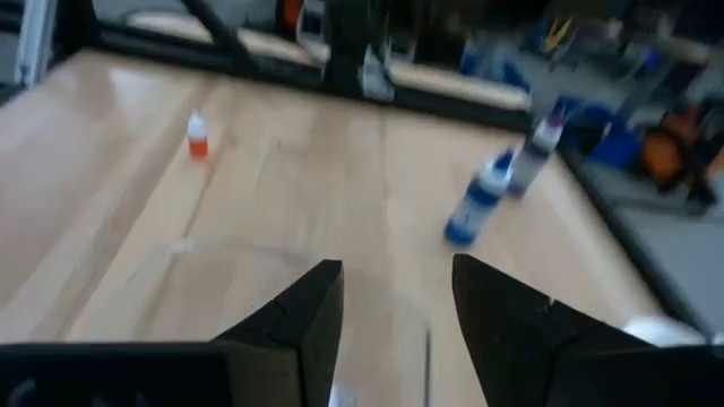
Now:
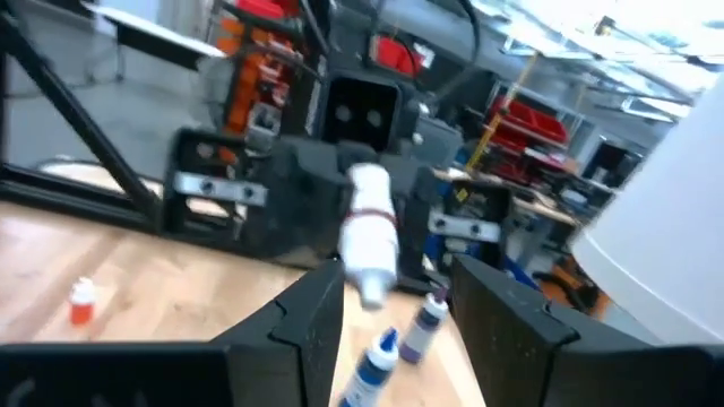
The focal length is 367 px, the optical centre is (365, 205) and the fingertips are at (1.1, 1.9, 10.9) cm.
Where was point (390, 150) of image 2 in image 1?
out of view
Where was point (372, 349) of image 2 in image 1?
[484, 171]
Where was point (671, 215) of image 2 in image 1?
out of view
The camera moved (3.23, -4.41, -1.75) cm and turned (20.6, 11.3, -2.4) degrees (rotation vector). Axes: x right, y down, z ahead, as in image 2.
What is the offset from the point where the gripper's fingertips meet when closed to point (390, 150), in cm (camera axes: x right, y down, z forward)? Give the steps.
In image 1: out of view, so can't triangulate
Depth ~ 21.7 cm
Right of the camera = (x - centre x) * depth / focal length = (390 - 365) * 21.7 / 367 = 1.5 cm
Down from the camera = (y - centre y) * depth / focal length = (150 - 205) * 21.7 / 367 = -3.3 cm
From the fingertips = (right, down, depth) - fingertips = (1.5, -3.3, 21.7) - (1.1, 1.9, 10.9) = (0.4, -5.2, 10.8) cm
Between the fingers? no
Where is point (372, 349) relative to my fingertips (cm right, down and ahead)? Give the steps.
In image 1: (484, 171)
Lens distortion: small
Corrected for the turn = (484, 171) rotated by (-20.6, -11.3, 2.4) degrees = (408, 308)
Shift in y = 308 - 349 = -41 px
Pixels from centre = 308 - 205 = 103 px
Depth = (focal length * move down - pixels from centre * move ahead) / shift = (367 * (-4.41) - 103 * (-1.75)) / (-41) = (-1618.47 - (-180.25)) / (-41) = -1438.22 / (-41) = 35.1 cm
Right of the camera = (x - centre x) * depth / focal length = (372 - 365) * 35.1 / 367 = 0.7 cm
Down from the camera = (y - centre y) * depth / focal length = (349 - 205) * 35.1 / 367 = 13.8 cm
From the fingertips = (right, down, depth) - fingertips = (0.7, 13.8, 35.1) - (1.1, 1.9, 10.9) = (-0.4, 11.9, 24.2) cm
Between the fingers? no
